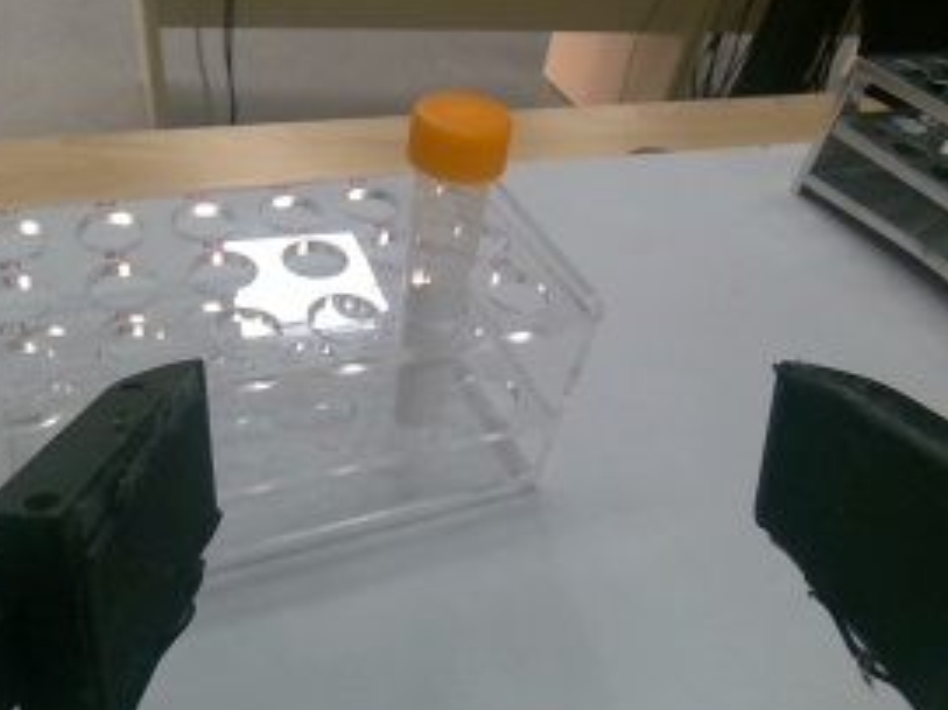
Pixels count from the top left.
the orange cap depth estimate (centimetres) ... 15
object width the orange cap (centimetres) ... 2
